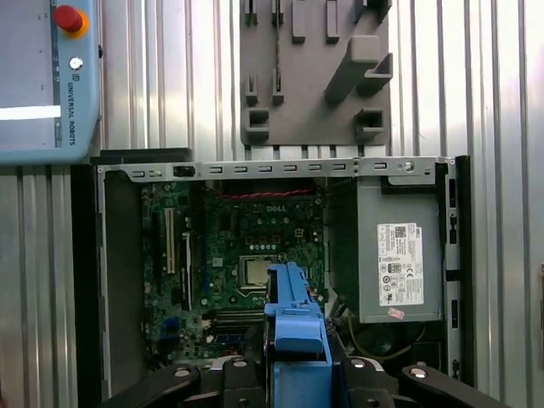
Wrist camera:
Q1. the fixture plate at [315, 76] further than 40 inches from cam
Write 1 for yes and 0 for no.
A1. 0

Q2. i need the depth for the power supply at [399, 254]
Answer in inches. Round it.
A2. 12 inches

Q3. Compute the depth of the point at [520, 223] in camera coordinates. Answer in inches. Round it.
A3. 19 inches

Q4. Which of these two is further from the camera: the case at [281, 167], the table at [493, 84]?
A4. the table

